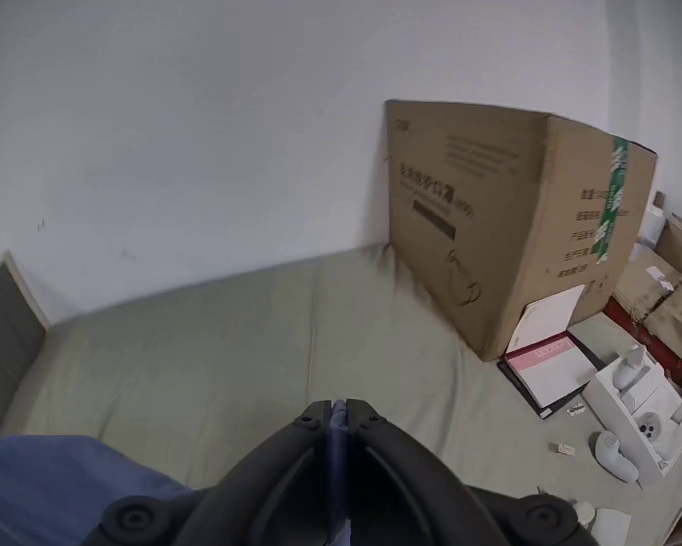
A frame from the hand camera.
the depth at the spot at pixel column 481, row 338? Write numbers in words. Fifty-five centimetres.
how far away is the spot at pixel column 285, row 359 from the spot at pixel column 341, row 286
Write numbers in words. Twenty-nine centimetres.
Camera-wise, the spot at pixel column 302, row 351 or the spot at pixel column 341, row 286, which is closer? The spot at pixel column 302, row 351.
Determine whether the spot at pixel column 285, row 359 is positioned farther from the camera than the spot at pixel column 265, row 478. (yes/no) Yes.
Could you estimate how far the spot at pixel column 280, row 364 is from the camera? Write numbers in words. Fifty-nine centimetres.
Does the spot at pixel column 439, row 127 fall at a range of less than 77 centimetres from the camera? (yes/no) Yes.
